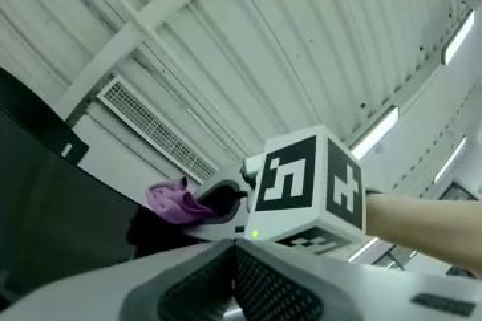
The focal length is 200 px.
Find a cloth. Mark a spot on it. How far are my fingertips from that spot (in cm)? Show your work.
Where the fingertips would meet: at (241, 232), depth ≈ 11.0 cm
Cloth: at (178, 202), depth ≈ 21.0 cm
Ahead = object depth − fingertip depth = 21.0 − 11.0 = 10.0 cm
Right of the fingertips ≈ -6.1 cm
Down from the fingertips ≈ 1.4 cm
Straight-line distance = √(ahead² + right² + down²) = √(10.0² + (-6.1)² + 1.4²) = 11.8 cm
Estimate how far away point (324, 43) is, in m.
1.398
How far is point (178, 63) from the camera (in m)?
1.040
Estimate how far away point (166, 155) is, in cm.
116.9
